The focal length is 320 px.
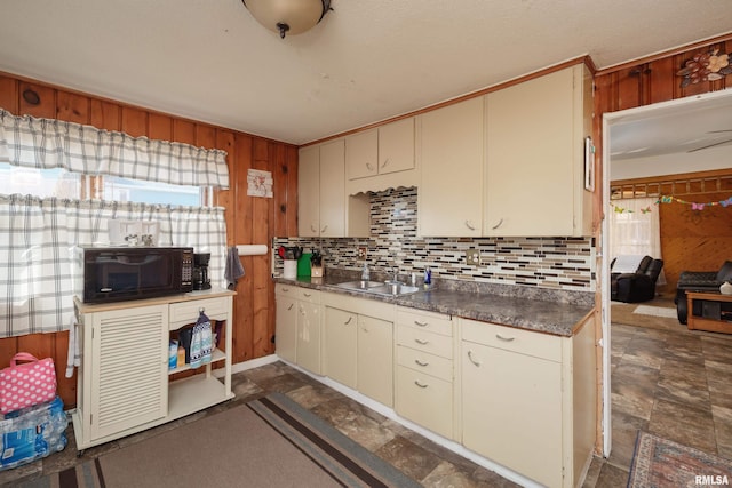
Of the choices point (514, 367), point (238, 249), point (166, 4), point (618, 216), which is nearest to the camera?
point (166, 4)

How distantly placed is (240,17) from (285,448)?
2355 mm

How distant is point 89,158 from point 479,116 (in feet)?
8.90

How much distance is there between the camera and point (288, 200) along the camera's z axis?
351cm

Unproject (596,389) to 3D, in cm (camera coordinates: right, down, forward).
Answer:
(138, 87, 194)

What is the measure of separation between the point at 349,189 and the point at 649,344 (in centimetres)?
408

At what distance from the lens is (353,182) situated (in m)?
2.96

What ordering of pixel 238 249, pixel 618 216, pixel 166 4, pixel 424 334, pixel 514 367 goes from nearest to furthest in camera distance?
1. pixel 166 4
2. pixel 514 367
3. pixel 424 334
4. pixel 238 249
5. pixel 618 216

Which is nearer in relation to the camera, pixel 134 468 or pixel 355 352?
pixel 134 468

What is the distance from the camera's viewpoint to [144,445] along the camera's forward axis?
6.63ft

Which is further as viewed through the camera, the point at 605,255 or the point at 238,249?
the point at 238,249

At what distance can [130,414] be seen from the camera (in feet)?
6.82

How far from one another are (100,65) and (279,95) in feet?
3.39

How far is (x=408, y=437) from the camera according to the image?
7.00 ft

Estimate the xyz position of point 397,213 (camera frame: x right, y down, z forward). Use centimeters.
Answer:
(29, -29, 301)

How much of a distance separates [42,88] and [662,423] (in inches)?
191

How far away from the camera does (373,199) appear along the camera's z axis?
3.21 meters

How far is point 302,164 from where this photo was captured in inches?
139

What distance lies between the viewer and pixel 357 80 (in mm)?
2064

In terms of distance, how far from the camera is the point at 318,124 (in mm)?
2883

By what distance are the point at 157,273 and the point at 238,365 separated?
1.34 meters

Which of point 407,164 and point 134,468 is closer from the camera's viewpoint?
point 134,468

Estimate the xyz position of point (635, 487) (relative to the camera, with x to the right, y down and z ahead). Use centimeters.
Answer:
(141, 128, 170)
